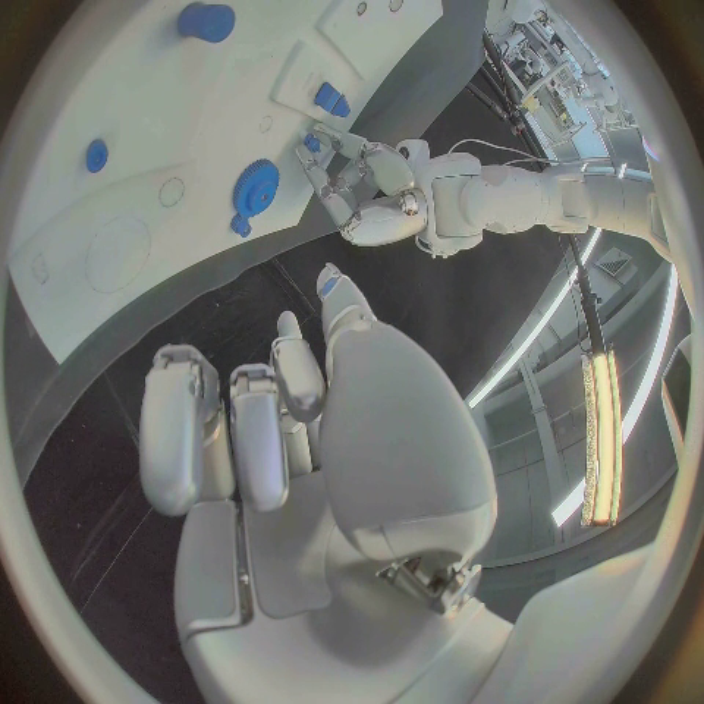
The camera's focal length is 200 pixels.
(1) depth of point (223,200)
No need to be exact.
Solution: 17 cm
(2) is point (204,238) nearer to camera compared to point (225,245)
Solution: yes
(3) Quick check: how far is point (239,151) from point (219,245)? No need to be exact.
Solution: 11 cm
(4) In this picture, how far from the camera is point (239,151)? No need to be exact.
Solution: 14 cm
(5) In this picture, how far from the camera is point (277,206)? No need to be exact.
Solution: 26 cm
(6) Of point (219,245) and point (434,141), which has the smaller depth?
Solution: point (219,245)
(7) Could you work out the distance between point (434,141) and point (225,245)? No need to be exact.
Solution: 67 cm
